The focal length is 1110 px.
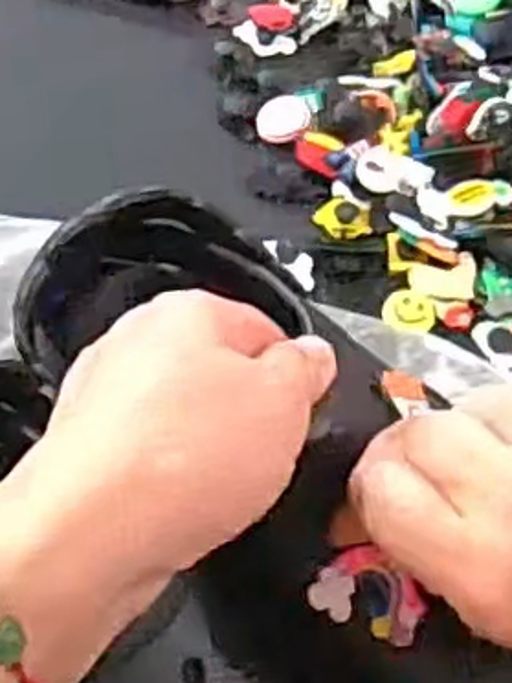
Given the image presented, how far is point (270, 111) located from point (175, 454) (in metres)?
0.310

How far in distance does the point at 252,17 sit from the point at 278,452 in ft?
1.165

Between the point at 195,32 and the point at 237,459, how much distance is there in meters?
0.363

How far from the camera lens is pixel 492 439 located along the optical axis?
298 mm

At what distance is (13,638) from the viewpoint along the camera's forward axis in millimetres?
244

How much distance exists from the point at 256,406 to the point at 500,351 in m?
0.218

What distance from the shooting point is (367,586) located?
34.1 centimetres

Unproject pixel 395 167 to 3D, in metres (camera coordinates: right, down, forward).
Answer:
(0.064, -0.080, 0.517)

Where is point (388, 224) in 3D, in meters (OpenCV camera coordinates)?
(0.059, -0.053, 0.510)

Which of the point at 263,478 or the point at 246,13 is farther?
the point at 246,13

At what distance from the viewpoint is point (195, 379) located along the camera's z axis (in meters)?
0.282

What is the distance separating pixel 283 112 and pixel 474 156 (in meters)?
0.093

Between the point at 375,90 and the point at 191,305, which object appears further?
the point at 375,90

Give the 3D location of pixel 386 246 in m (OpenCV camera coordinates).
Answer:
(0.058, -0.043, 0.504)

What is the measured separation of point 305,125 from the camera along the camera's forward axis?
21.16 inches

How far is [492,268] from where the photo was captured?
1.615ft

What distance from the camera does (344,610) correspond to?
1.113ft

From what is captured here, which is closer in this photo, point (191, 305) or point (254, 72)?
point (191, 305)

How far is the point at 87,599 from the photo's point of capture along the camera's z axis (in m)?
0.262

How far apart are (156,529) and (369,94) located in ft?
1.108

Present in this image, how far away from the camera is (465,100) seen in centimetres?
54.1
